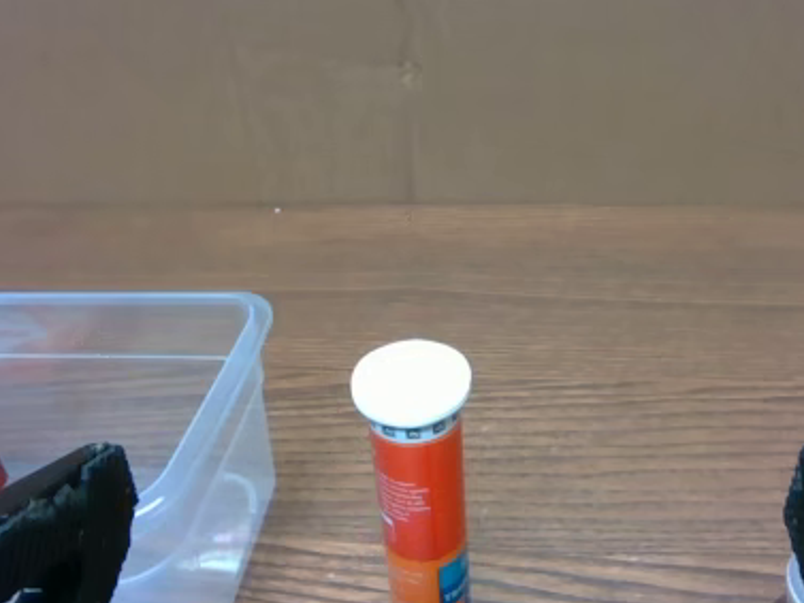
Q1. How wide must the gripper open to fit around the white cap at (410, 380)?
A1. 3.3 cm

